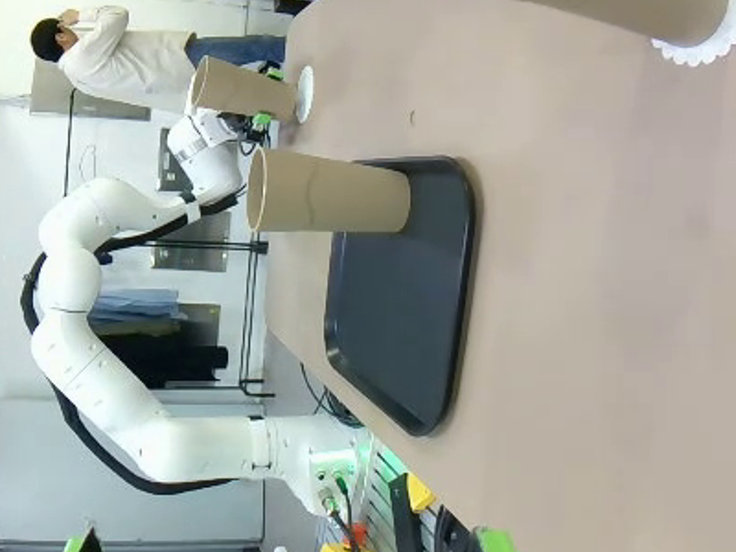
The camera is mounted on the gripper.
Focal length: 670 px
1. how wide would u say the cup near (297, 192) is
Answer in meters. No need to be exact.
Best guess: 0.07m.
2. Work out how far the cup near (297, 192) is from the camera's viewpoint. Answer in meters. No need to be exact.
Approximately 0.62m.
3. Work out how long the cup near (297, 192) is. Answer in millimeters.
168mm or so.
